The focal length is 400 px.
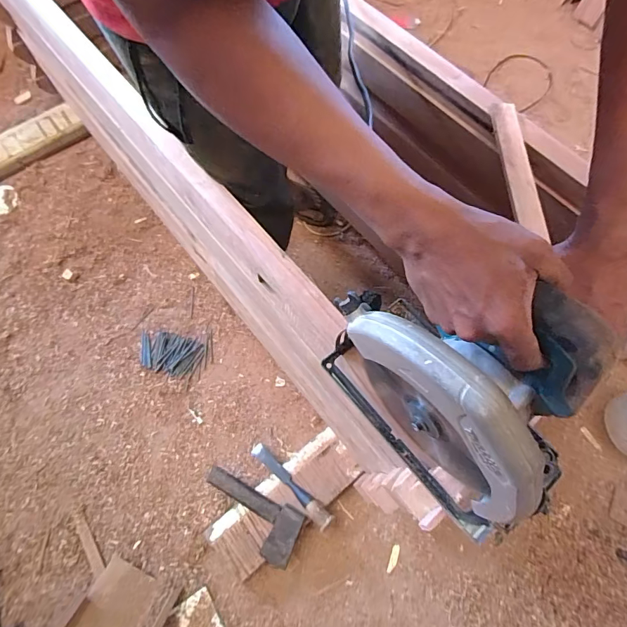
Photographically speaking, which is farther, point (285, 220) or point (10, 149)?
point (10, 149)

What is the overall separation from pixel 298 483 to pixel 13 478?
73.6 cm

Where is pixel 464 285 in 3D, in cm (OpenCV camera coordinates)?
(10.0, -1.9, 26.6)

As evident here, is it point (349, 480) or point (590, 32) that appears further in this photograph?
point (590, 32)

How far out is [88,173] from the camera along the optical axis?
4.718 feet

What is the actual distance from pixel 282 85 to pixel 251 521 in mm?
940

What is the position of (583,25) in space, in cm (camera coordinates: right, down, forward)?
(122.4, -130.7, 182.7)

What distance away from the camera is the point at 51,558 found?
0.96 m

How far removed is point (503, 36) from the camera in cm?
180.1

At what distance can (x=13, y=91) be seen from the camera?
163.0cm

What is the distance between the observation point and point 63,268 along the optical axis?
1.28 metres

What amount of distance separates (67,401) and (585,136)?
76.64 inches

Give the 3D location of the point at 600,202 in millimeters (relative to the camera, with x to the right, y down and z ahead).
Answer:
(215, -83, 301)

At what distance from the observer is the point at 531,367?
0.905ft

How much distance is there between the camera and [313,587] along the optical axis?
3.093 ft

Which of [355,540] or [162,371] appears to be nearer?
[355,540]

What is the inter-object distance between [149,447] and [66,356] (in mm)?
384

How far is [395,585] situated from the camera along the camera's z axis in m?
0.94

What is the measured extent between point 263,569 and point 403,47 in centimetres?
112.6

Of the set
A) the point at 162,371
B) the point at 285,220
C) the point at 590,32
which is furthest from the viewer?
the point at 590,32

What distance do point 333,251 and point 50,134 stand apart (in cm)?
113.3

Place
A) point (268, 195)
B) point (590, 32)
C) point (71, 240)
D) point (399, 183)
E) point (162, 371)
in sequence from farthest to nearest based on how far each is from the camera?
point (590, 32)
point (71, 240)
point (162, 371)
point (268, 195)
point (399, 183)

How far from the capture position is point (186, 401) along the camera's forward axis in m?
1.11
